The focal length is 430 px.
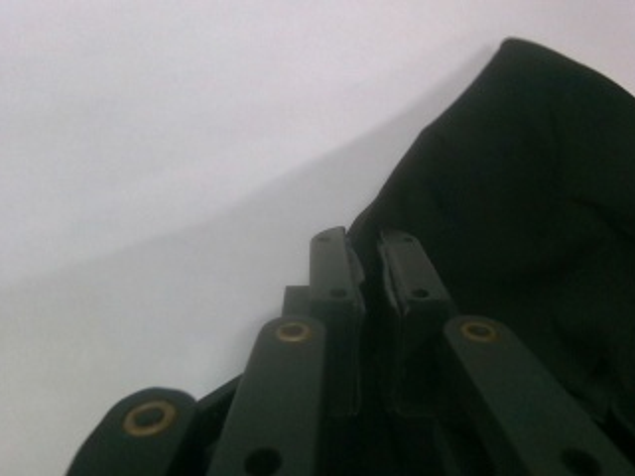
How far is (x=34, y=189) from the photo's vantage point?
0.389 feet

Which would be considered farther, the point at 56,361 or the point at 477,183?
the point at 477,183

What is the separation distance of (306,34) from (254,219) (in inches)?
3.39

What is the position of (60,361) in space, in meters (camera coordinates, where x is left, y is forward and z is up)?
(0.063, 0.106, -0.031)

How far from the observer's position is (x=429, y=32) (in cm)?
20.0

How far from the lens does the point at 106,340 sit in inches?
4.37

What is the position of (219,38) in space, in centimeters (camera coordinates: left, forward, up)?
(3.6, 15.9, 7.4)

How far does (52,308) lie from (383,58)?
0.154m

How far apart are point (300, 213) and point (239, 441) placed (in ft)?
0.321

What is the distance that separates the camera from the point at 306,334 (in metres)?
0.072

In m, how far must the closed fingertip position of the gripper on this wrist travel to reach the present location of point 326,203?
0.040

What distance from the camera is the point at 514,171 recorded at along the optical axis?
6.89 inches

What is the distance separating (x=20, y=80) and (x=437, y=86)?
6.09 inches

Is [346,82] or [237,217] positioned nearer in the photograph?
[237,217]

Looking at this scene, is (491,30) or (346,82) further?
(491,30)

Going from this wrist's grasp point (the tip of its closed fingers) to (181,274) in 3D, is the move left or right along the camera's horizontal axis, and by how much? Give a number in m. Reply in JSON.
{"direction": "left", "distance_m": 0.049}

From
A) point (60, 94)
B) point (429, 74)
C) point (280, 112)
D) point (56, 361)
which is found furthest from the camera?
point (429, 74)

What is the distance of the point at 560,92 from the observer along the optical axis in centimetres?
19.6

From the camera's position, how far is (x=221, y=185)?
0.137m

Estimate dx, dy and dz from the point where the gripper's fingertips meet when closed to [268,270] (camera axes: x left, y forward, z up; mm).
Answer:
(25, 19, -2)

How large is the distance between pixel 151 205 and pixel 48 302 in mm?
37

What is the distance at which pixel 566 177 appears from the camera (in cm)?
18.4

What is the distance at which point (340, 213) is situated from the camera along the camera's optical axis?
0.485 ft

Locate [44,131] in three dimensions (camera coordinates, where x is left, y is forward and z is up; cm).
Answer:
(8.0, 12.5, 3.1)

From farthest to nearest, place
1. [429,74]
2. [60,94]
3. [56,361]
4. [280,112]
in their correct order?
1. [429,74]
2. [280,112]
3. [60,94]
4. [56,361]

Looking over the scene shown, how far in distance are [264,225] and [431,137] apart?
77 mm

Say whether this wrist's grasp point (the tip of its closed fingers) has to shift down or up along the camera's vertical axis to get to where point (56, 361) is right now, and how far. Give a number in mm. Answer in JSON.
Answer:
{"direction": "down", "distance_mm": 23}
